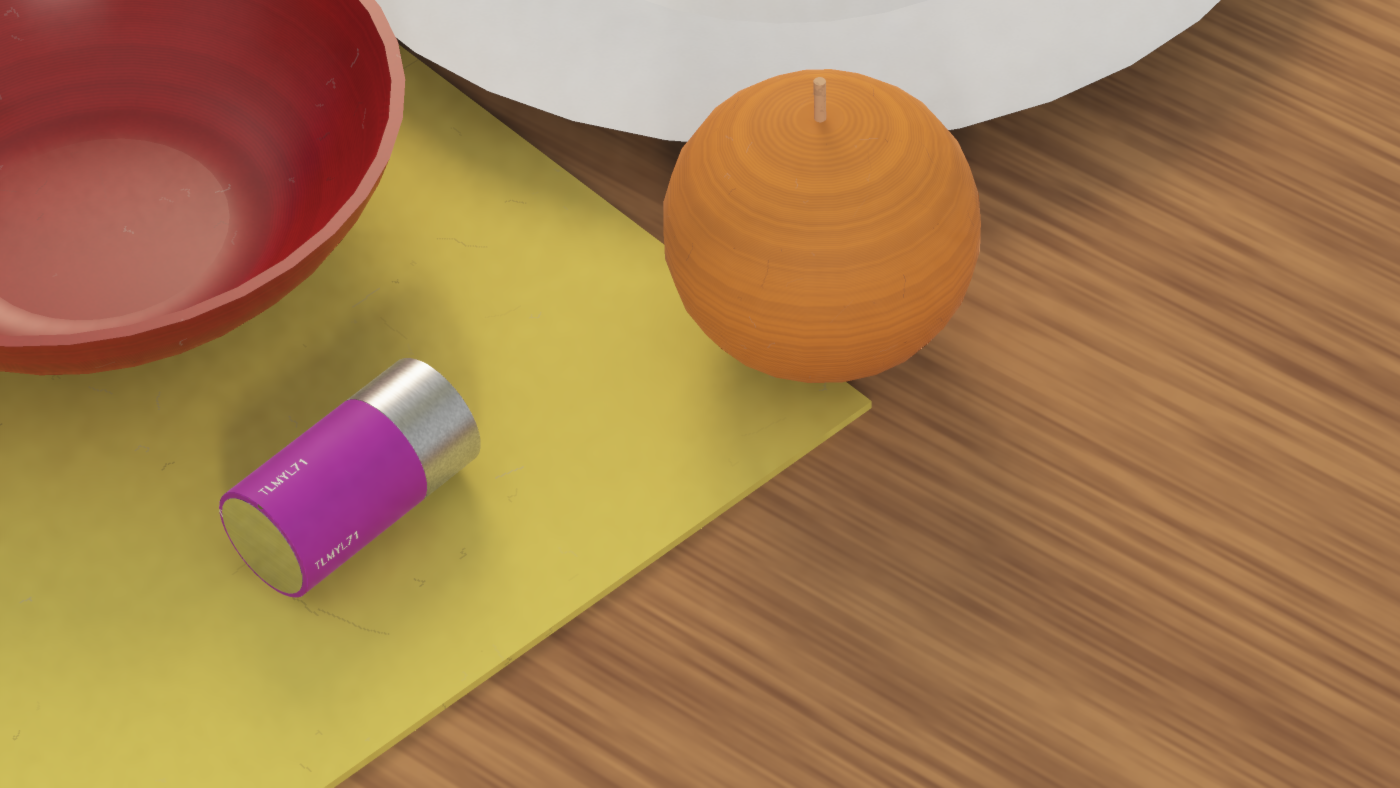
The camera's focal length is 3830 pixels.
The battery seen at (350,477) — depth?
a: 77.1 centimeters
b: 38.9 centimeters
a
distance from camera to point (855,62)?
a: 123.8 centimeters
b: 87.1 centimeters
b
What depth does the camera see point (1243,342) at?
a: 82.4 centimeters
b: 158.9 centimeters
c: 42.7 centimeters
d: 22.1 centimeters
a
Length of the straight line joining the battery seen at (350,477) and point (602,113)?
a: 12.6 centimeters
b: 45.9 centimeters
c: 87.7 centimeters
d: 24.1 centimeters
a
